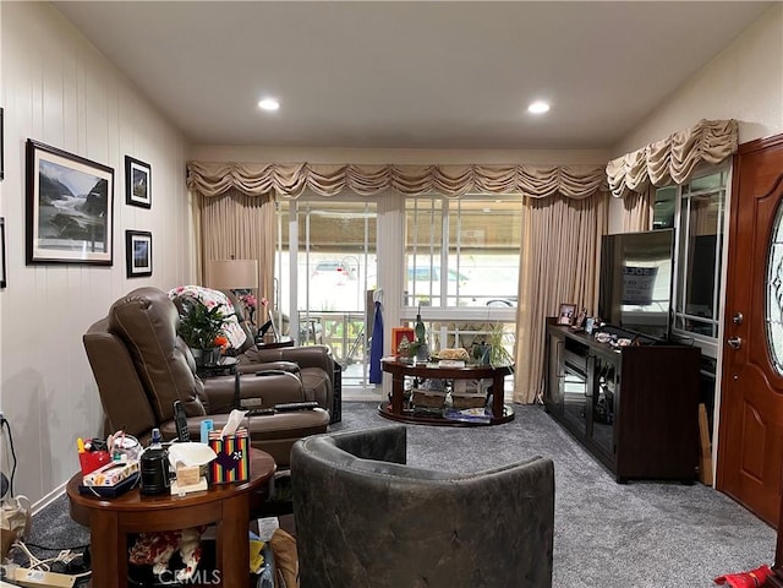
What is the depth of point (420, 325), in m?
4.53
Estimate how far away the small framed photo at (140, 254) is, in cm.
367.2
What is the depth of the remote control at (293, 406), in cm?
231.8
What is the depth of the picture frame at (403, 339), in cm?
466.8
